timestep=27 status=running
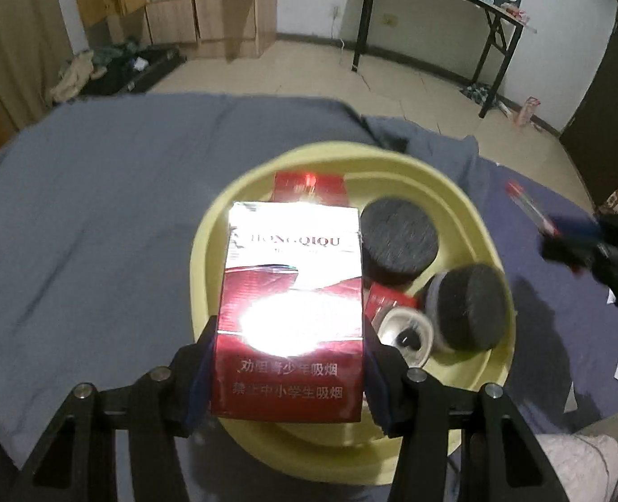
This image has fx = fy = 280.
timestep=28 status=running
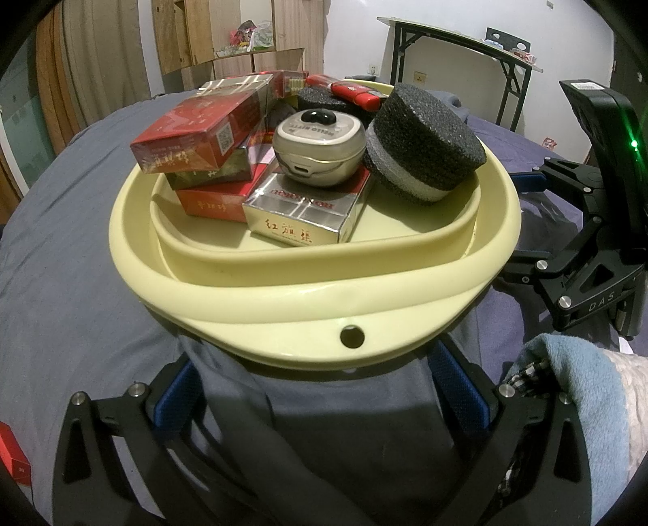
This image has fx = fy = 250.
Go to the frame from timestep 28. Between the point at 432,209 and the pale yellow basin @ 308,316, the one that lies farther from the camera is the point at 432,209.
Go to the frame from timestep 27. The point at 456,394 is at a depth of 7.3 cm.
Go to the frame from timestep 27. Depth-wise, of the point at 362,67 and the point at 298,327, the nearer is the point at 298,327.
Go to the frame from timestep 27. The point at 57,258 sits 17.7 cm from the camera.
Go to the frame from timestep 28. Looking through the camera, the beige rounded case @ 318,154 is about 10.3 cm away.
